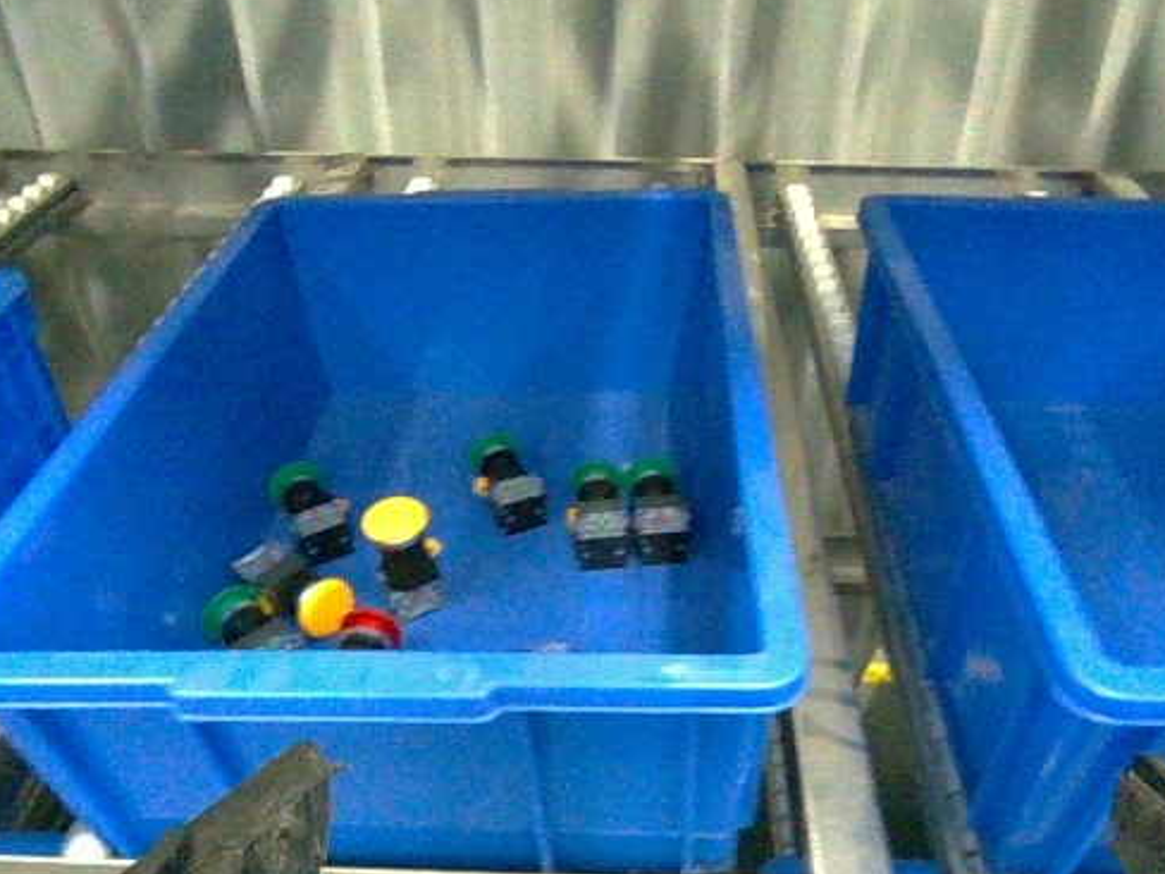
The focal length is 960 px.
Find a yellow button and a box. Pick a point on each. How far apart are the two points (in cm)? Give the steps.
Yellow button: at (402, 526), depth ~ 60.2 cm
Box: at (1101, 674), depth ~ 36.3 cm
Gap across the image ~ 32.9 cm
Depth gap = 60.2 - 36.3 = 23.9 cm
Distance = sqrt(gap across the image**2 + depth gap**2) = sqrt(32.9**2 + 23.9**2) = 40.7 cm
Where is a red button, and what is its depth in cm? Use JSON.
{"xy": [366, 629], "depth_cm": 56.6}
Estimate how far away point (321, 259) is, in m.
0.761
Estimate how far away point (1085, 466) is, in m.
0.770
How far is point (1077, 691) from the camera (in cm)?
36.2
